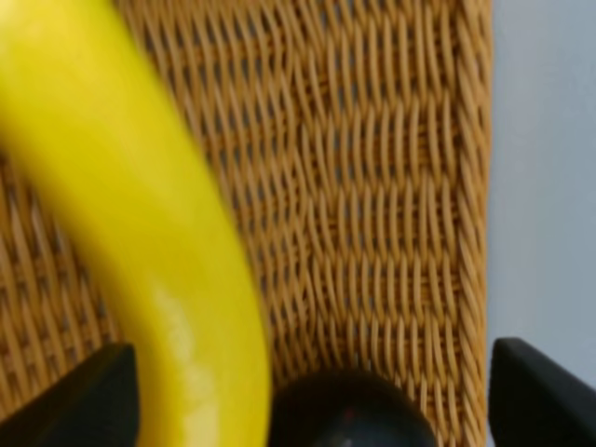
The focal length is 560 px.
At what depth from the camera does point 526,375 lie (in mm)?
103

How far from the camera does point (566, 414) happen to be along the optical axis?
9.1cm

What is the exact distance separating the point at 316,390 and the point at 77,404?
0.372 feet

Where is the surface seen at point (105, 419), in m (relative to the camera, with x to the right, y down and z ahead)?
(-0.034, 0.034, 0.100)

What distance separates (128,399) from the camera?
0.367ft

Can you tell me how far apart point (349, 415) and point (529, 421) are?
88mm

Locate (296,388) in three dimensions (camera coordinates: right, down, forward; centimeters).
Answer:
(0.0, 5.6, 19.5)

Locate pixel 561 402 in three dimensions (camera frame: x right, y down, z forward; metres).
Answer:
(0.043, 0.029, 0.092)

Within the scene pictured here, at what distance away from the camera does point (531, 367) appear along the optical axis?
10.3 centimetres

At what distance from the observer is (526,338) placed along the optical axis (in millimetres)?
205

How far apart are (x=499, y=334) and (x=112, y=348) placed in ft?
0.477

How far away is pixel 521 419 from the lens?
106mm

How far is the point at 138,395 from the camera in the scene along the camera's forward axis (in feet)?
0.389

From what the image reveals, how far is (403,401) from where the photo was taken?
196mm

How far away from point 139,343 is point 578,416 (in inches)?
3.78

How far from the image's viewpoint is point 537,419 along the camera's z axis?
100 millimetres
